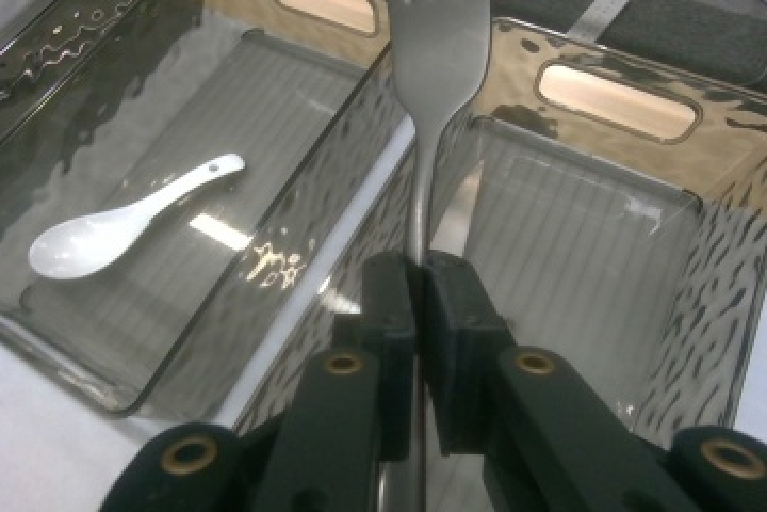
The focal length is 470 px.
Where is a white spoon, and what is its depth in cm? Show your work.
Position in the image: (82, 244)
Edges: (35, 269), (244, 164)
Size in pixels = √((244 - 35)² + (269 - 164)²) = 234 px
Real size ≈ 13.3 cm
Distance from the camera = focal length × real size / size in pixels = 470 × 13.3 / 234 = 26.7 cm
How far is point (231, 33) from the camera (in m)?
0.344
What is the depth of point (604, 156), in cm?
28.8
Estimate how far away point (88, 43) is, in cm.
29.5
